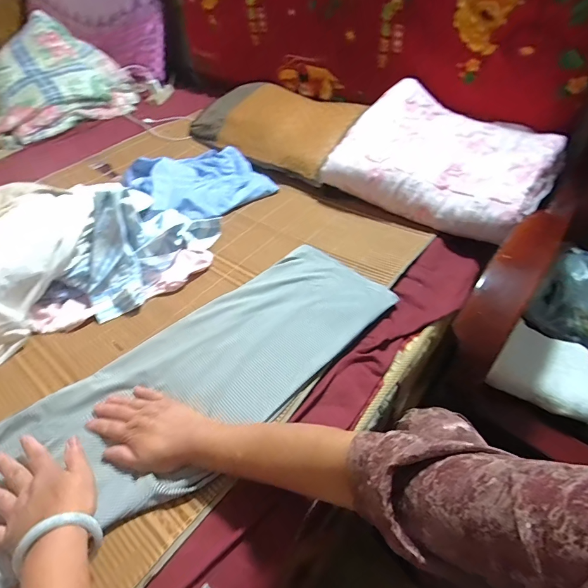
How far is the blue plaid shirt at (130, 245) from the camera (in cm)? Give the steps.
Edge pixels: (146, 193), (100, 324)
True span: about 27.3 cm
Span in the image = sqrt((146 - 100)^2 + (324 - 193)^2) = 139 px
Focal length: about 360 px
Distance = focal length * true span / span in the image = 360 * 27.3 / 139 = 70.7 cm
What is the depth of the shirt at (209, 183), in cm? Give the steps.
Edge pixels: (122, 181), (278, 190)
True span: about 40.7 cm
Span in the image = sqrt((278 - 122)^2 + (190 - 181)^2) = 156 px
Distance = focal length * true span / span in the image = 360 * 40.7 / 156 = 93.9 cm
